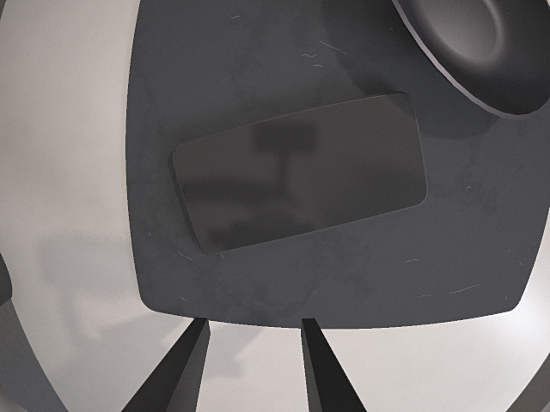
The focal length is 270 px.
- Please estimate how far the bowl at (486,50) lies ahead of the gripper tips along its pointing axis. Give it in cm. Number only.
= 2.7
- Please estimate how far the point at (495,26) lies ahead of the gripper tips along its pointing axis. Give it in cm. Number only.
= 2.6
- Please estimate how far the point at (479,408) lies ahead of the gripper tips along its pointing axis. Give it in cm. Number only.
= 2.0
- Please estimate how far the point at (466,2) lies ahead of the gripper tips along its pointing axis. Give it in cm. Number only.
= 2.8
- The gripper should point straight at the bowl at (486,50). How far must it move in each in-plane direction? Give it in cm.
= right: 15.5 and up: 17.0
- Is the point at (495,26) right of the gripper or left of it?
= right
